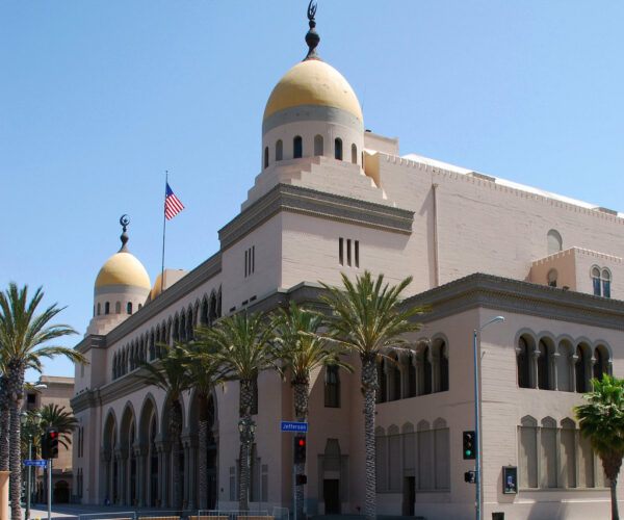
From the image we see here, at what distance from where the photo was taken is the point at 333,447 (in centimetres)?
4612

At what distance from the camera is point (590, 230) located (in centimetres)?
5894

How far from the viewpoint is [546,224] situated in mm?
56844

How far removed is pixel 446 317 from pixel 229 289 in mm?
17039

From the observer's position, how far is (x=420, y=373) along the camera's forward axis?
42.7 metres

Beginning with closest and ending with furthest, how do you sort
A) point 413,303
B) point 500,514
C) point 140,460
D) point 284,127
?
point 500,514 < point 413,303 < point 284,127 < point 140,460

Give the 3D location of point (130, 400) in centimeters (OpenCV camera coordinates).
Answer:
(-1576, 1224, 7538)

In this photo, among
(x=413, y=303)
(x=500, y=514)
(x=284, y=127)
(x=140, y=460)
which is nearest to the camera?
(x=500, y=514)

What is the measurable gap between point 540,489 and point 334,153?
22591 millimetres

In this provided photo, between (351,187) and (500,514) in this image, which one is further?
(351,187)

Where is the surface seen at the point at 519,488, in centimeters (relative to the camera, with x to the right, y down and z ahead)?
(911, 1003, 3812)

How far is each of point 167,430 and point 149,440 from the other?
6.00m

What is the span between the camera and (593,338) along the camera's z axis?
141 ft

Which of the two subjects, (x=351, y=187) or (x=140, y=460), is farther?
(x=140, y=460)

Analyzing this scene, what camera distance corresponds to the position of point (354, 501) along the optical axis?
45.8 metres

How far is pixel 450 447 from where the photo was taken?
129 ft

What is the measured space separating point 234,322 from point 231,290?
6.39 m

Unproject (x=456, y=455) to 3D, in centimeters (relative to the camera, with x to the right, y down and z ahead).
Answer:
(649, 878, 3909)

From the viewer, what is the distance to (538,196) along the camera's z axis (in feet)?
187

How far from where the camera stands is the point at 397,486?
143ft

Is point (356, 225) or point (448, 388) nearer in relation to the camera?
point (448, 388)

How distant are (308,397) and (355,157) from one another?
15.6m

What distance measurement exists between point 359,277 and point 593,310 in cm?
1258
